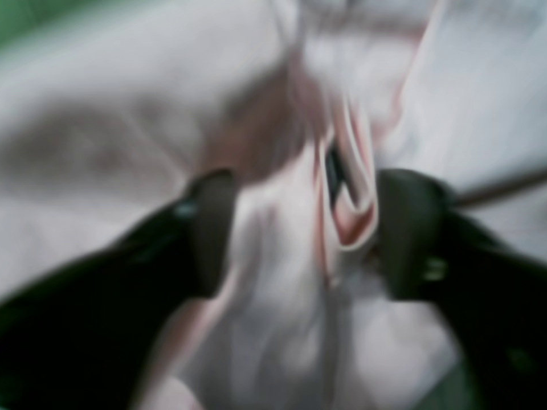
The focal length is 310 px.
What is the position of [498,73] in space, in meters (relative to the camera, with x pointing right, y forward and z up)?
(0.110, 0.139, 0.064)

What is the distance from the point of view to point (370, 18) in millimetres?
143

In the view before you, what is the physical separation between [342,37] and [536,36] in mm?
100

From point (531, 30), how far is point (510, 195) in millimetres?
88

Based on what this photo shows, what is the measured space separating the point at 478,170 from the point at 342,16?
3.72 inches

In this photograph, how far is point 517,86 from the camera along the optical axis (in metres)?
0.138

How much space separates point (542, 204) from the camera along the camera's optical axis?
0.434ft

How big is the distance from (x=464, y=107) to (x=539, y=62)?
0.049m

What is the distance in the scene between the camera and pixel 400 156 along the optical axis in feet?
0.414

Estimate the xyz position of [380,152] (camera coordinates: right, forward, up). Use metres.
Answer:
(0.045, 0.126, 0.022)

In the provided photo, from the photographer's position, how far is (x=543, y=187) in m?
0.130

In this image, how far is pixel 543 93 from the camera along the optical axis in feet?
0.450

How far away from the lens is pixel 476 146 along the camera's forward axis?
129 millimetres

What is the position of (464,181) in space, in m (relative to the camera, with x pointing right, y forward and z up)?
(0.082, 0.125, 0.010)

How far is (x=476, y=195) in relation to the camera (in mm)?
126

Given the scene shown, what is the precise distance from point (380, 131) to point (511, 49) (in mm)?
86

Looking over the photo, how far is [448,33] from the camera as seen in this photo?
14.2 cm
